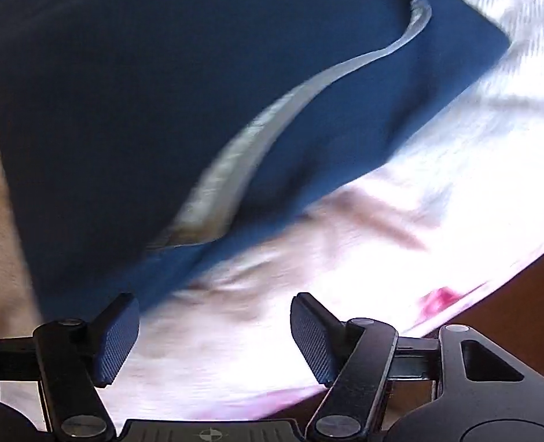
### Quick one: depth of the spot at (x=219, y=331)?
0.242 metres

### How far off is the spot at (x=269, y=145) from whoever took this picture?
0.255 metres

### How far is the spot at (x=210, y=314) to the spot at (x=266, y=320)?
0.033 metres

